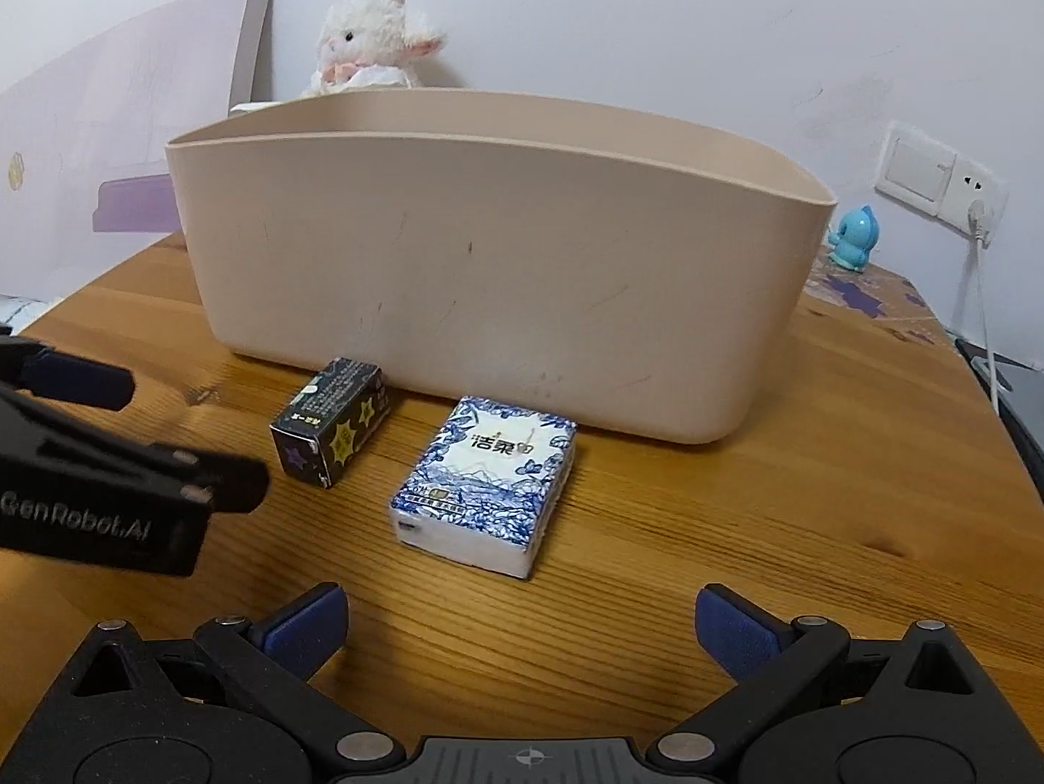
Operator: gripper aperture needed for the blue-and-white tissue pack in cm?
Robot: 4.9 cm
Operator: What's the range from the camera to the dark small box in cm?
Robot: 19.9 cm
